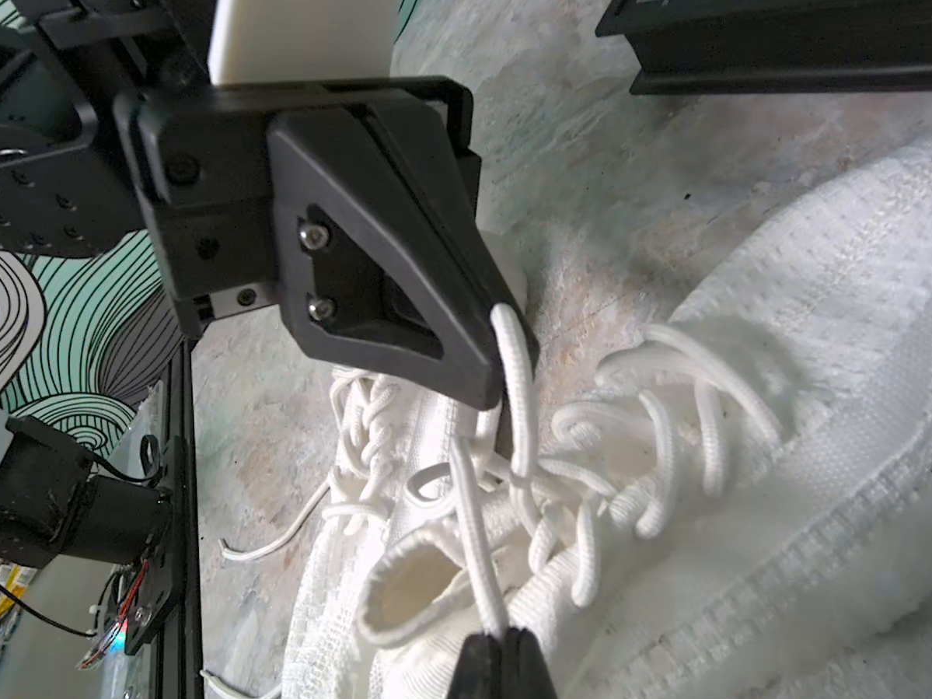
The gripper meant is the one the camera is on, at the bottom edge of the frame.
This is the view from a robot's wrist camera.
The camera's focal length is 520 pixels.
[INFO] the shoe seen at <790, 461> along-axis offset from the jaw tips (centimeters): 3.9
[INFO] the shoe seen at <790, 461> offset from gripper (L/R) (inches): right by 2.8
